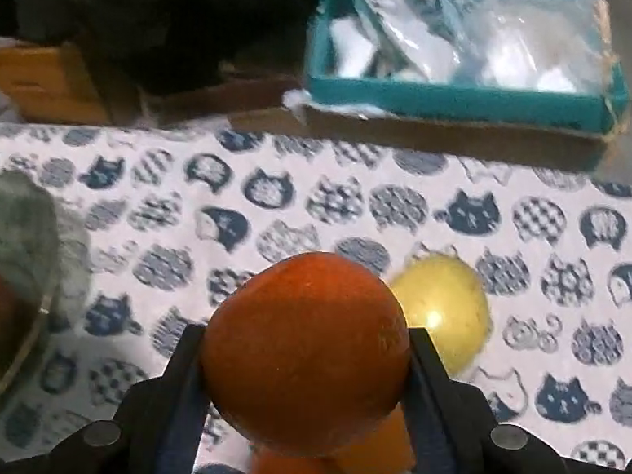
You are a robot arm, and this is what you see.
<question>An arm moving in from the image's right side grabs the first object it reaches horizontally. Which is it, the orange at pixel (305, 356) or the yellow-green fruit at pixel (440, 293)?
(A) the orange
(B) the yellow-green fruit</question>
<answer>B</answer>
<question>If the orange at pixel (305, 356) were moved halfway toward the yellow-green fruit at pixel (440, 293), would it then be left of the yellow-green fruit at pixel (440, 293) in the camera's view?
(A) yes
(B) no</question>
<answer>A</answer>
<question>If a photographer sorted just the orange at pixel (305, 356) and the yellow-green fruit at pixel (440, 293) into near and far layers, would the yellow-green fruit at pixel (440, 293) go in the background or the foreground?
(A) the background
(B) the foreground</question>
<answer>A</answer>
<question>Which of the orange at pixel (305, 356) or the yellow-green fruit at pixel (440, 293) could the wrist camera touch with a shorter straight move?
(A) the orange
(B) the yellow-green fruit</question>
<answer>A</answer>
